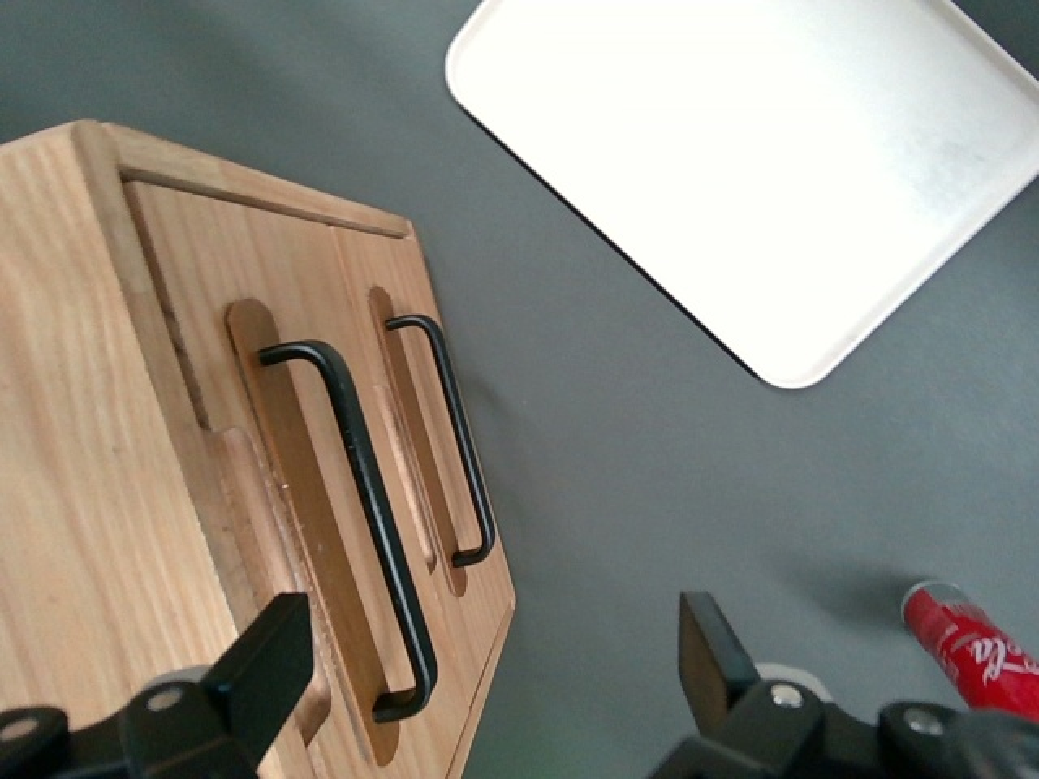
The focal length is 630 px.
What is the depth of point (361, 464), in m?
0.263
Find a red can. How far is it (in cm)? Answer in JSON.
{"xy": [991, 669], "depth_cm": 40.5}
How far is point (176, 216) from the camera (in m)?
0.231
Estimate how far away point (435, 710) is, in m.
0.342
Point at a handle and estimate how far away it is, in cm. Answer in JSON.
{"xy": [398, 705], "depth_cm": 27.1}
